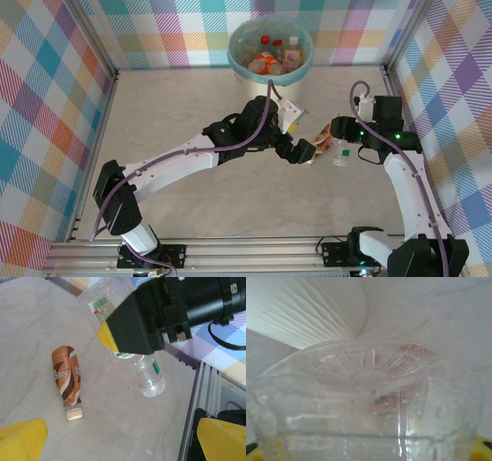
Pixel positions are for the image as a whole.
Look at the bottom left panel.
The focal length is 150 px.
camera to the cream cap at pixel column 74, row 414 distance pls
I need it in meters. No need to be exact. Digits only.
0.31
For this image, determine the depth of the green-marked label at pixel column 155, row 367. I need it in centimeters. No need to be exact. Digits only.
21
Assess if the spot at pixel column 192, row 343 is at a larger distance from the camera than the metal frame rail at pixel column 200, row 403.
yes
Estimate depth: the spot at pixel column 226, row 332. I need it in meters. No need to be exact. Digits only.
0.48
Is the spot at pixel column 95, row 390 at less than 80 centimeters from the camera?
yes
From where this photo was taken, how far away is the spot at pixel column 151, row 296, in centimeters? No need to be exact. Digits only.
13
